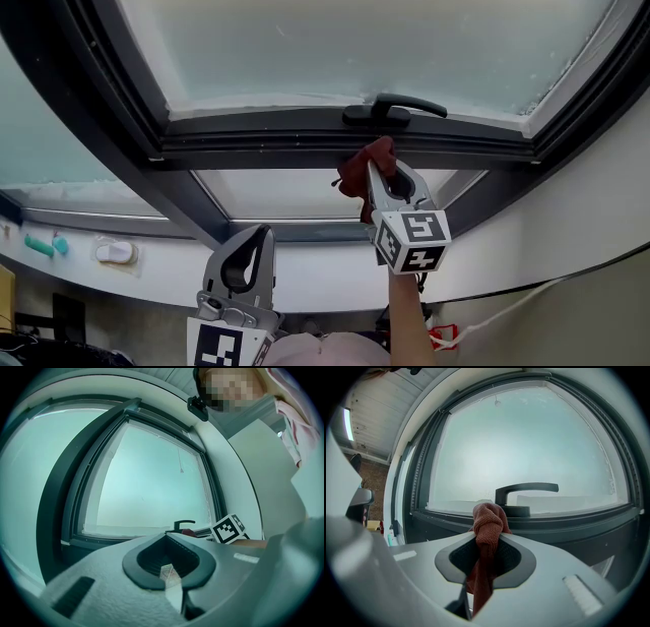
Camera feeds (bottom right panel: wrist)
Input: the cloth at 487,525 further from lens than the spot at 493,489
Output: no
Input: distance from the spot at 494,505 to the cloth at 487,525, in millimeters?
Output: 29
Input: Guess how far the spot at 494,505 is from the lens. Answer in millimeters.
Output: 104
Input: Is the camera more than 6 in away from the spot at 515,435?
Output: yes
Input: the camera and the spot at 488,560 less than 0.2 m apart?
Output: yes
